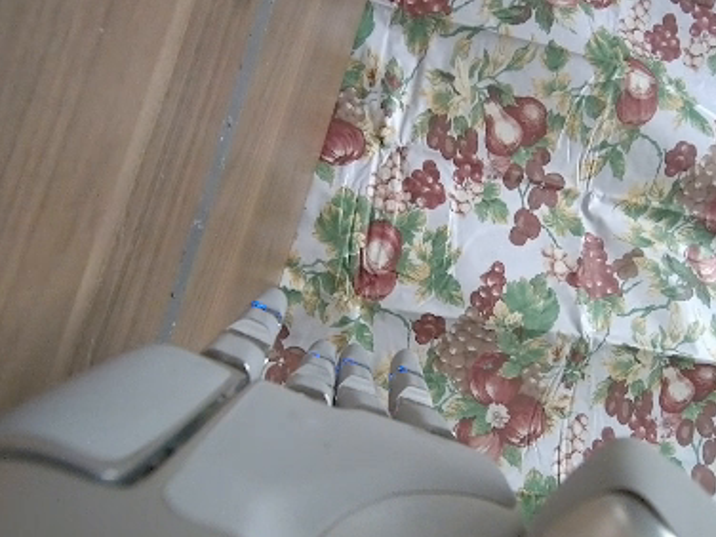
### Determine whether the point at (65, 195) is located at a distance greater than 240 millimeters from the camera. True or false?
False.

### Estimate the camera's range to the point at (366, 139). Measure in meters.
0.563

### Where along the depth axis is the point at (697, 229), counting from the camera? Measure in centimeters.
54.0

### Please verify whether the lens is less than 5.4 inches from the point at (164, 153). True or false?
False.

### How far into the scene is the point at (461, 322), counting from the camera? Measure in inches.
20.6

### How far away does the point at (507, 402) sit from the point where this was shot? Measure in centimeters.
52.6

